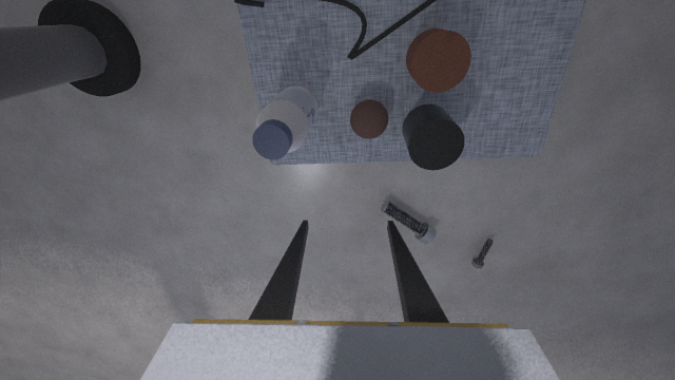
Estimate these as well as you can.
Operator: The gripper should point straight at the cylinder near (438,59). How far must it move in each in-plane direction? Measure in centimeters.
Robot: right: 7.7; up: 8.0
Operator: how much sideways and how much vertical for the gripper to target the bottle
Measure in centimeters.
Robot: left: 5.2; up: 3.6
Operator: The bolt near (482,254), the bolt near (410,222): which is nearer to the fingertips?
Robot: bolt near (410,222)
